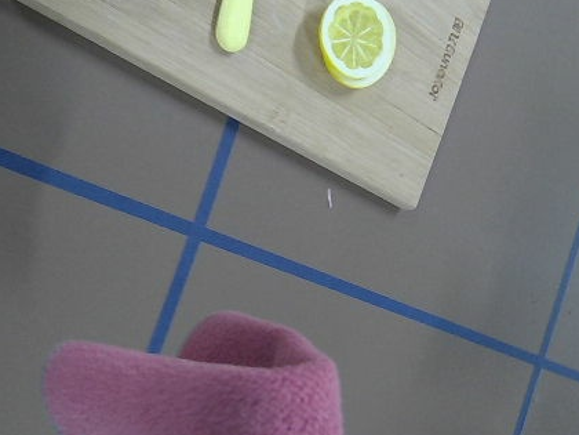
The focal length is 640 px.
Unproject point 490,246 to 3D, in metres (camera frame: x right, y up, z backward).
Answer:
(0.181, -0.027, -0.587)

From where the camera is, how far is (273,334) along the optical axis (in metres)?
0.213

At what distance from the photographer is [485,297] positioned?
0.589m

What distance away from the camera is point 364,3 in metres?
0.458

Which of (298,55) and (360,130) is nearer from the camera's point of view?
(298,55)

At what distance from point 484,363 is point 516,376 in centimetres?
4.8

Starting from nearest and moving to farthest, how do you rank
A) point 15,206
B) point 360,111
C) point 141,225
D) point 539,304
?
point 15,206 < point 141,225 < point 360,111 < point 539,304

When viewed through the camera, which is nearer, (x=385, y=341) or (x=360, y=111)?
(x=360, y=111)

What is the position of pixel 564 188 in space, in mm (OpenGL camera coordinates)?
(266, 27, -636)

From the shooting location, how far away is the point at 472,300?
1.903 feet

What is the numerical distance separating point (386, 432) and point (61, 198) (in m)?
0.329

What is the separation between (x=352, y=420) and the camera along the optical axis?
516 millimetres

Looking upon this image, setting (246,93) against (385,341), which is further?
(385,341)

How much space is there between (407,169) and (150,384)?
37.7 cm

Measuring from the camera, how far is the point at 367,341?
0.520 m

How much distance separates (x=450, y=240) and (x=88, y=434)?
0.432 m

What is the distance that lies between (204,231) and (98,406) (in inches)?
10.59

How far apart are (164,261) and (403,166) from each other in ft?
0.668

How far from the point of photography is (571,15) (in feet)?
2.053

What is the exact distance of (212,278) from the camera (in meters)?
0.446

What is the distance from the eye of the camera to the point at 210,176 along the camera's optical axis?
441 millimetres

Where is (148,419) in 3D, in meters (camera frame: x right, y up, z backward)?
(-0.037, -0.053, -0.165)

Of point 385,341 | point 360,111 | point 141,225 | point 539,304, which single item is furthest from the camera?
point 539,304
